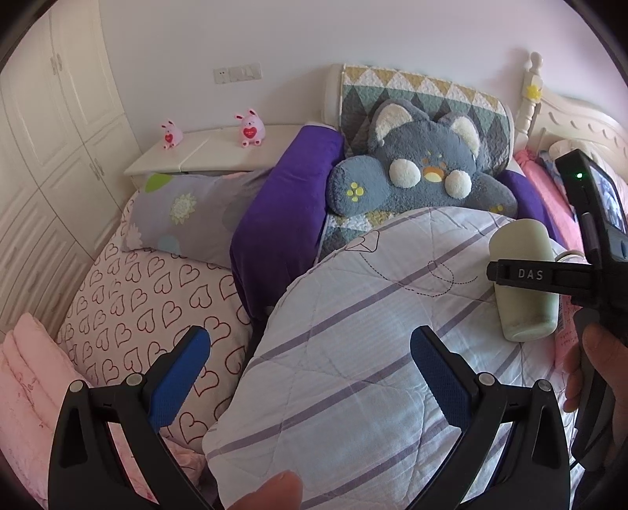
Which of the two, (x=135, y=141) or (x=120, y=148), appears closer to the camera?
(x=120, y=148)

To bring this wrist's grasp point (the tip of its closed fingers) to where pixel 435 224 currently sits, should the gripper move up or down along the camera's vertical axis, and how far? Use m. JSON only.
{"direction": "up", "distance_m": 0.076}

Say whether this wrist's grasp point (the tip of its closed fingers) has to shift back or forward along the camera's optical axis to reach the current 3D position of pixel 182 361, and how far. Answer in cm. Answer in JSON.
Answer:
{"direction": "back", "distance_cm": 5.1}

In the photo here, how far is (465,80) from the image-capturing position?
61.9 cm

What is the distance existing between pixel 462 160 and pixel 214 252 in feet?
2.799

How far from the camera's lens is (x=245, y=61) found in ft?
2.630

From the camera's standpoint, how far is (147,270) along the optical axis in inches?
31.08

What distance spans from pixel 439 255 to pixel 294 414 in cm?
20.9

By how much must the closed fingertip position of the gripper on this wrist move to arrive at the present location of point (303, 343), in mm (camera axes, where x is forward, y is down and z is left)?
(60, 35, 4)

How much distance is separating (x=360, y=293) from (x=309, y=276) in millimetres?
56

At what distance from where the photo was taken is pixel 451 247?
0.783ft

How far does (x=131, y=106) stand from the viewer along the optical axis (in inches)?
40.83

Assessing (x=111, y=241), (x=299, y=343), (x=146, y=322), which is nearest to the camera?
(x=299, y=343)

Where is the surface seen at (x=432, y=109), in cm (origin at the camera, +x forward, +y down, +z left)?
(63.1, -50.8, -42.3)

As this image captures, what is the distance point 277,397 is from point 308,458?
5.4cm

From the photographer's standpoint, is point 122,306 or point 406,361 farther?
point 122,306

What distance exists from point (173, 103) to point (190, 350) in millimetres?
1503

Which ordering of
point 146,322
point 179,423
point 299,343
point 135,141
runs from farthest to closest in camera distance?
point 135,141, point 146,322, point 179,423, point 299,343

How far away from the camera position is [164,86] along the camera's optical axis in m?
0.928

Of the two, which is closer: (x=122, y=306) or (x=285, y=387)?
(x=285, y=387)

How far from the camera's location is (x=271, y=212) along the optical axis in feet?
1.644

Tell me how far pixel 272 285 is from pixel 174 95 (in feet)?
4.190

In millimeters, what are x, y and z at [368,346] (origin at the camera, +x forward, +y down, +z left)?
(184, 72, -49)

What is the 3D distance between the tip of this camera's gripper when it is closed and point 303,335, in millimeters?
71

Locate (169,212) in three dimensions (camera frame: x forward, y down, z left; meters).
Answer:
(0.784, -0.170, 0.516)

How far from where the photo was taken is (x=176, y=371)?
74 millimetres

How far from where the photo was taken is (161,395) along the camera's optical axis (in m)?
0.061
